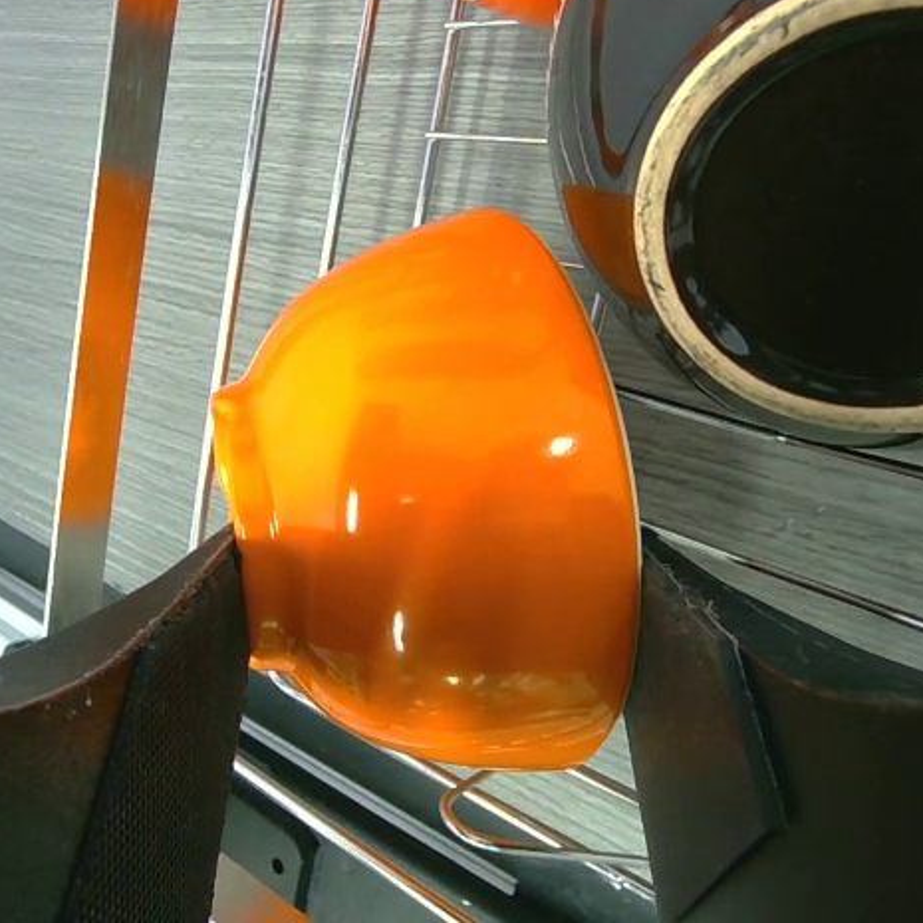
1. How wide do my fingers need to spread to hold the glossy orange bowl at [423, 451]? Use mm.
Approximately 65mm.
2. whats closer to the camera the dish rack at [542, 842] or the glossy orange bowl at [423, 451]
The glossy orange bowl.
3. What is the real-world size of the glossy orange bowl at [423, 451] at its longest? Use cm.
Approximately 9.6cm.
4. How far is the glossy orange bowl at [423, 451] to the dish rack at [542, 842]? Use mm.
Approximately 177mm.
